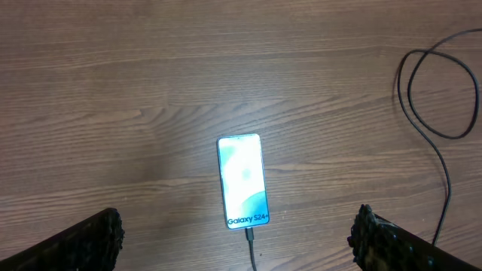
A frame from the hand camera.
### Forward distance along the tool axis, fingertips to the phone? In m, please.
0.286 meters

